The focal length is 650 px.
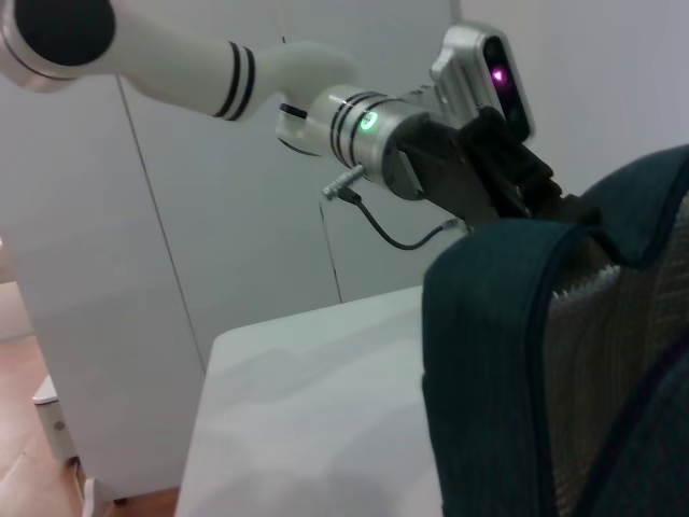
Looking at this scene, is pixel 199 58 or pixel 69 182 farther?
pixel 69 182

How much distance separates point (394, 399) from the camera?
0.534 metres

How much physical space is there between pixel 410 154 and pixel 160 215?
120.8 cm

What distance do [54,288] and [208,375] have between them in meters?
1.057

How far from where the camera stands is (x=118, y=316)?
157.5 centimetres

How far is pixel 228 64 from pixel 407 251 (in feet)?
3.668

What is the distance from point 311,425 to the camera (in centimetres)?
51.8

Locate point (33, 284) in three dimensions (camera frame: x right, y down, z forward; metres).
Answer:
(-0.743, 0.056, 1.540)

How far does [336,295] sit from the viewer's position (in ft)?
5.254

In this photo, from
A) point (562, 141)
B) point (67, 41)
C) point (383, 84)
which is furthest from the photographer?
point (383, 84)

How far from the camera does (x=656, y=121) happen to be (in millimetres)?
789

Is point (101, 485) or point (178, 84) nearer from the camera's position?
point (178, 84)

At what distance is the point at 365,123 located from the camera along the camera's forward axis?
443 mm

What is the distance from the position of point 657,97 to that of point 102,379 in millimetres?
1373

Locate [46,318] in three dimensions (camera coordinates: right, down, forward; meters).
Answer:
(-0.724, 0.137, 1.564)

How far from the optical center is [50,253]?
4.994ft

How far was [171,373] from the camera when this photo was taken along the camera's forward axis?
5.327 feet

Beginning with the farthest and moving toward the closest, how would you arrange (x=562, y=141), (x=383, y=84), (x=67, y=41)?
(x=383, y=84) → (x=562, y=141) → (x=67, y=41)

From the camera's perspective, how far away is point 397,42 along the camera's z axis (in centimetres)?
143.5

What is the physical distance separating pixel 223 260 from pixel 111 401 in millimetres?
461

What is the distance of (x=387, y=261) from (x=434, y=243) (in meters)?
0.123

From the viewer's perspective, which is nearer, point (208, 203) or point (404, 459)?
point (404, 459)

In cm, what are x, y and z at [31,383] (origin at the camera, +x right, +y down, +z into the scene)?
(-132.4, 51.0, 272.6)
